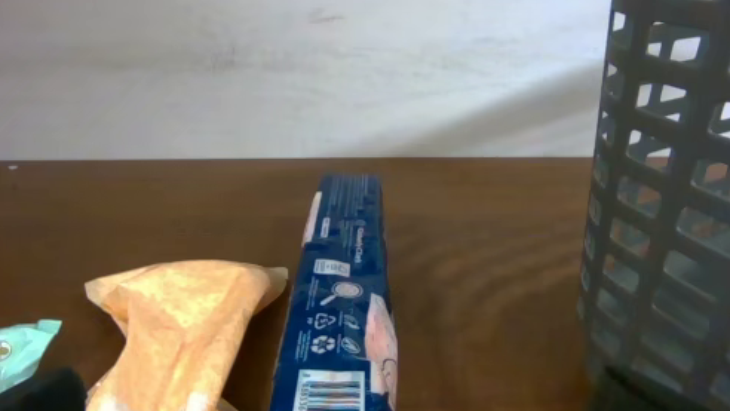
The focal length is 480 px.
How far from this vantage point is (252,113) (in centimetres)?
60.5

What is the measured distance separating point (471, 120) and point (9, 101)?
58.0cm

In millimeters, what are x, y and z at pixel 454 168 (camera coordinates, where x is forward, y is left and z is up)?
(602, -111, 45)

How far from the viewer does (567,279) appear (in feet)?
1.323

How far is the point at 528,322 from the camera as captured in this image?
0.357 meters

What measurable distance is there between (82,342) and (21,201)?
283 millimetres

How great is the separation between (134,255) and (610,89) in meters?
0.397

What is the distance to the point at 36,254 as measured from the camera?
0.435 meters

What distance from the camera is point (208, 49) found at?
1.862 ft

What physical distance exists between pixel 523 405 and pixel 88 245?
0.401 m

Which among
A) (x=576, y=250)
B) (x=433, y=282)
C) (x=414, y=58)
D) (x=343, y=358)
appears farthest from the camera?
(x=414, y=58)

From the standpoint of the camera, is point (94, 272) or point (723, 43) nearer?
point (723, 43)

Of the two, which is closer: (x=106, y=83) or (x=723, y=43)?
(x=723, y=43)

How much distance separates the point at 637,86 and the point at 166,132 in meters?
0.553

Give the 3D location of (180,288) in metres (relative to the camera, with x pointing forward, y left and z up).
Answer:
(0.342, 0.133, -0.060)

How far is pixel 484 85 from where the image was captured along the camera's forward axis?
0.590 m

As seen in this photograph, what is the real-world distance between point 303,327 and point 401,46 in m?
0.412

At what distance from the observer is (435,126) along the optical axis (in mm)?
615

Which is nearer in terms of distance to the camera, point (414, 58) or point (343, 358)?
point (343, 358)

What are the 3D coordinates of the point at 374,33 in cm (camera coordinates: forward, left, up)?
(56.0, -1.1, 19.7)

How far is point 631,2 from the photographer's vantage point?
0.662ft

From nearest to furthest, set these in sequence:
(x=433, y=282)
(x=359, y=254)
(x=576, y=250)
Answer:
(x=359, y=254), (x=433, y=282), (x=576, y=250)

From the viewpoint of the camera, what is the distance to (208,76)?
582 millimetres
